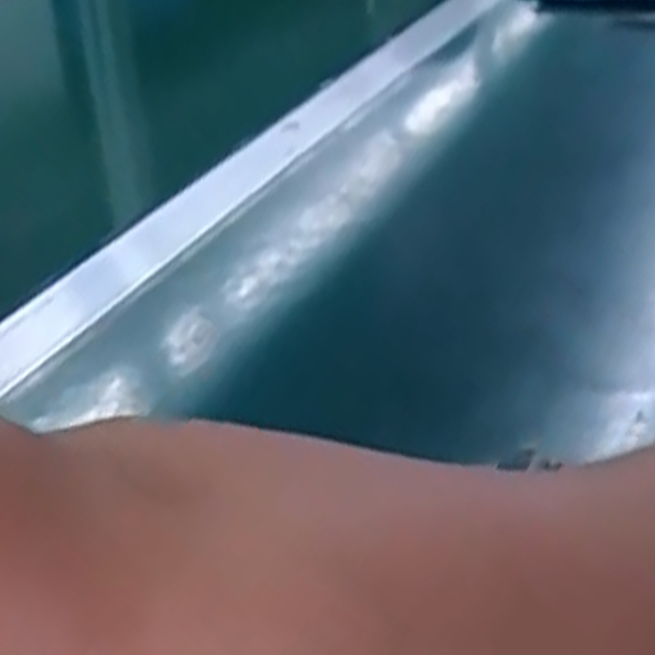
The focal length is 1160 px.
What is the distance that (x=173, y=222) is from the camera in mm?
591

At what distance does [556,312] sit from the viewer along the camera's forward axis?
510mm

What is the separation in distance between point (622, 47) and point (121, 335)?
2.020 feet

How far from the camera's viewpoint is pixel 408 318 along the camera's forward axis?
0.52 metres

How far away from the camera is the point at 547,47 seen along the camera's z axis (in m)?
1.00

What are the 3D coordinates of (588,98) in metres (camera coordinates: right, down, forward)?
(0.225, -0.197, 0.991)

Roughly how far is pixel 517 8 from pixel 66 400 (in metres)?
0.67

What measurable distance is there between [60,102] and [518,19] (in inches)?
20.77

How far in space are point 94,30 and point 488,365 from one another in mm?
902

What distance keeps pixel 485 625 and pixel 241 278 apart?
17.76 inches

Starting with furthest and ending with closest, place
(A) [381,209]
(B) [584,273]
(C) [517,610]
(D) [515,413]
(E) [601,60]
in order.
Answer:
(E) [601,60], (A) [381,209], (B) [584,273], (D) [515,413], (C) [517,610]

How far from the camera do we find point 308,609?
0.321ft

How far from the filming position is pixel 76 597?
0.09 m

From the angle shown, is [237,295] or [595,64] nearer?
[237,295]

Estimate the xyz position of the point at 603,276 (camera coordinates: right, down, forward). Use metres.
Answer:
(0.126, -0.023, 0.523)

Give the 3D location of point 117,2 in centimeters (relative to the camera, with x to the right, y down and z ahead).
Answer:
(-22.6, -35.0, 127.1)

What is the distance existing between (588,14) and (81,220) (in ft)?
2.07

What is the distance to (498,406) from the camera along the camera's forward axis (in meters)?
0.46

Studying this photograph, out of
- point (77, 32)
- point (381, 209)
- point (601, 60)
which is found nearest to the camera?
point (381, 209)

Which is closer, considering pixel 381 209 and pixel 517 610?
pixel 517 610

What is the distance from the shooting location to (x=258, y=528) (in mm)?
102

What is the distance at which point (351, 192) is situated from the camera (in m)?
0.64

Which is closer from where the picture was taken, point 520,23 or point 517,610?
point 517,610
